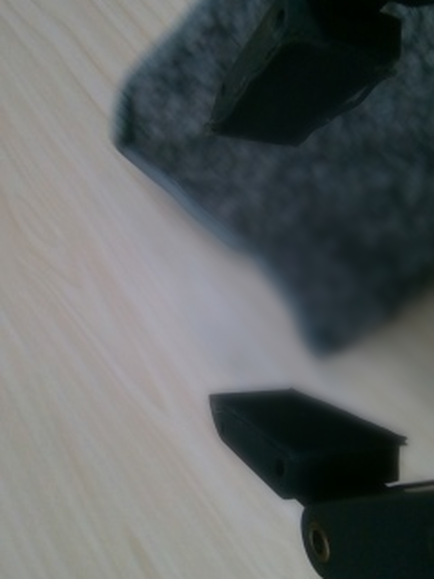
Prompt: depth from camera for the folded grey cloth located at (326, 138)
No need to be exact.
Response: 6 inches

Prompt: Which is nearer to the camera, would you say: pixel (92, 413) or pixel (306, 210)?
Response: Pixel (306, 210)

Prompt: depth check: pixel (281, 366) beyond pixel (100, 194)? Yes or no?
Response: No

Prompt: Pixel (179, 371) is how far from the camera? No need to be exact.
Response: 7 inches

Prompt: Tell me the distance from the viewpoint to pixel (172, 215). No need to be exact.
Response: 7 inches

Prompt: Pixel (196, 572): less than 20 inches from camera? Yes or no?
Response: Yes

